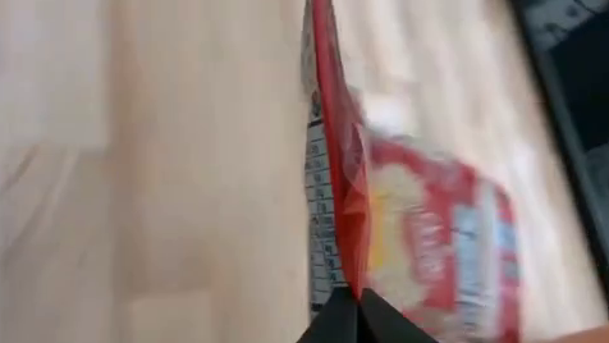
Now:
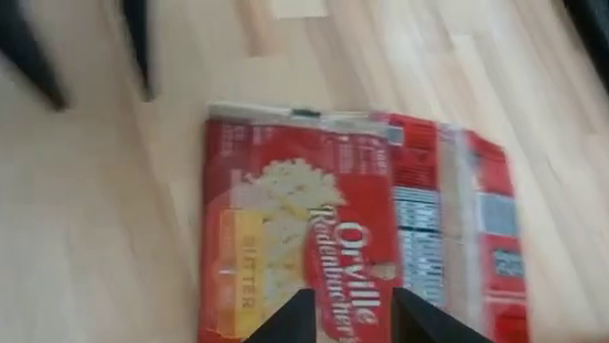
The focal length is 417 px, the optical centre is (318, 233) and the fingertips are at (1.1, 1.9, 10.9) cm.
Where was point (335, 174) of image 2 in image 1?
[424, 181]
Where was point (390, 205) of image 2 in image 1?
[451, 211]
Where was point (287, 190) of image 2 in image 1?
[397, 182]
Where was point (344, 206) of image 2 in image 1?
[427, 202]
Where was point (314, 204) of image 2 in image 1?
[411, 196]
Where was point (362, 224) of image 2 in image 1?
[436, 216]
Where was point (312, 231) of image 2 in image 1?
[410, 212]
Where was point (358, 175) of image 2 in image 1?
[436, 186]
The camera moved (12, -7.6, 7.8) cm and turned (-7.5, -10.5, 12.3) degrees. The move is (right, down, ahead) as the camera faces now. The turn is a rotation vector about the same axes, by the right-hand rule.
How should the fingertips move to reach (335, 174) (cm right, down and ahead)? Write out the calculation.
In image 1: (424, 181)
Lens distortion: small
With the camera's turn undone = (424, 181) rotated by (7.5, 10.5, -12.3) degrees = (493, 87)
Parallax in x = 493 - 335 = 158 px
Pixels from centre = 493 - 318 = 175 px
Depth = (focal length * move right - pixels from centre * move ahead) / parallax = (417 * 12 - 175 * 7.8) / 158 = (5004 - 1365) / 158 = 3639 / 158 = 23.0 cm
Right of the camera = (x - centre x) * depth / focal length = (335 - 318) * 23.0 / 417 = 0.9 cm
Down from the camera = (y - centre y) * depth / focal length = (174 - 233) * 23.0 / 417 = -3.3 cm
From the fingertips = (right, down, depth) - fingertips = (0.9, -3.3, 23.0) - (1.1, 1.9, 10.9) = (-0.2, -5.2, 12.1) cm
Is that point where the fingertips would close? no
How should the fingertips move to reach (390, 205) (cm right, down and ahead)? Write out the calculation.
In image 1: (451, 211)
Lens distortion: small
With the camera's turn undone = (451, 211) rotated by (7.5, 10.5, -12.3) degrees = (530, 112)
Parallax in x = 530 - 390 = 140 px
Pixels from centre = 530 - 318 = 212 px
Depth = (focal length * move right - pixels from centre * move ahead) / parallax = (417 * 12 - 212 * 7.8) / 140 = (5004 - 1653.6) / 140 = 3350.4 / 140 = 23.9 cm
Right of the camera = (x - centre x) * depth / focal length = (390 - 318) * 23.9 / 417 = 4.1 cm
Down from the camera = (y - centre y) * depth / focal length = (205 - 233) * 23.9 / 417 = -1.6 cm
From the fingertips = (right, down, depth) - fingertips = (4.1, -1.6, 23.9) - (1.1, 1.9, 10.9) = (3.0, -3.5, 13.0) cm
Is that point where the fingertips would close? no
